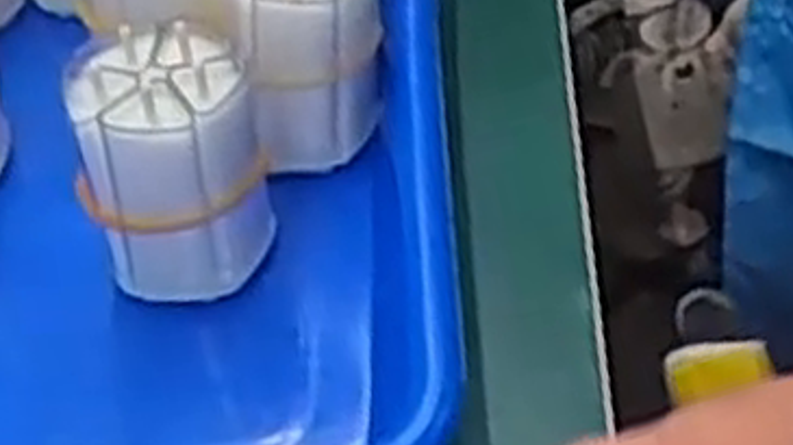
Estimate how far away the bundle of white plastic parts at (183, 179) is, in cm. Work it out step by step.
Edges: (136, 31), (194, 303)
True size ≈ 6.4 cm
Apparent size = √((194 − 136)² + (303 − 31)²) = 278 px
Focal length ≈ 1570 px
Distance from the camera = focal length × true size / apparent size = 1570 × 6.4 / 278 = 36.1 cm
